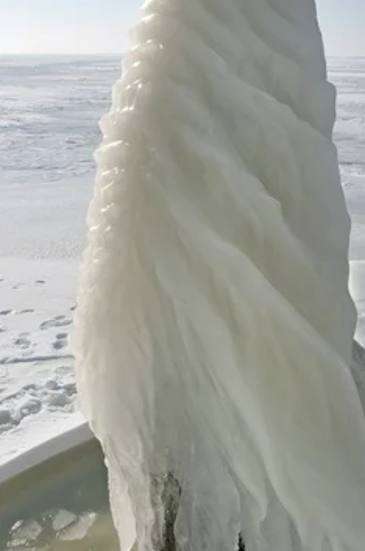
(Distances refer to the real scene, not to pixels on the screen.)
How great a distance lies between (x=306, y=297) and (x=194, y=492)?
0.66m

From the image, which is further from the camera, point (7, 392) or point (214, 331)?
point (7, 392)

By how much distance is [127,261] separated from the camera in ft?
5.80

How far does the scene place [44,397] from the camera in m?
4.45

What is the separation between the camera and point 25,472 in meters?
3.74

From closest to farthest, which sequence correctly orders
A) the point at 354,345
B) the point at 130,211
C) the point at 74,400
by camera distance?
the point at 130,211 → the point at 354,345 → the point at 74,400

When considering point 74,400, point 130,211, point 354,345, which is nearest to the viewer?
point 130,211

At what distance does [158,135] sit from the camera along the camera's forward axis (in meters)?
1.74

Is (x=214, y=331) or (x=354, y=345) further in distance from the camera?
(x=354, y=345)

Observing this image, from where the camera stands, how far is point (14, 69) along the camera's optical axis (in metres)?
44.8

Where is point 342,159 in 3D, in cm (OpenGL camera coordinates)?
(290, 209, -1243)

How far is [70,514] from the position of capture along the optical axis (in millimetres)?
3425

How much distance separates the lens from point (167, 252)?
1772 mm

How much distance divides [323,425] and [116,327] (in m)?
0.63

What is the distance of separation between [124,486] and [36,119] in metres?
17.4

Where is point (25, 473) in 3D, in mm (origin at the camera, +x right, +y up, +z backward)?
(-853, -1079, -3734)

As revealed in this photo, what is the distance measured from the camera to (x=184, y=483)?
2.00m

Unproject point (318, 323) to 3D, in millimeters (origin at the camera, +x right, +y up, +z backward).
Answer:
(388, -137, -1936)

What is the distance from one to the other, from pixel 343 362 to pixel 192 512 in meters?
0.64

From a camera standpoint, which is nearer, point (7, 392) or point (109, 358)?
point (109, 358)

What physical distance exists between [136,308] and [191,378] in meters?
0.25

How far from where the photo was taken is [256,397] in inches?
72.2

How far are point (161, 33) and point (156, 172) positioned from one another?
14.3 inches
